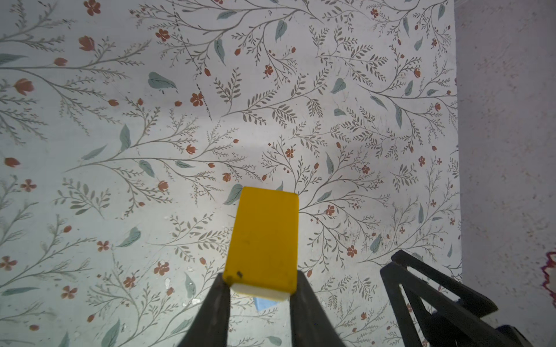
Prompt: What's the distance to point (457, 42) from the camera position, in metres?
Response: 0.430 m from the camera.

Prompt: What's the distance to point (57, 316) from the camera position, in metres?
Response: 0.211 m from the camera.

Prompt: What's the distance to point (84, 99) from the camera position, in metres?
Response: 0.218 m from the camera.

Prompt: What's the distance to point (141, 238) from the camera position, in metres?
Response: 0.233 m from the camera.

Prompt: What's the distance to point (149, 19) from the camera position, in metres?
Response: 0.237 m from the camera.

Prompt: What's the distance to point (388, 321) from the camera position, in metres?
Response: 0.335 m from the camera.

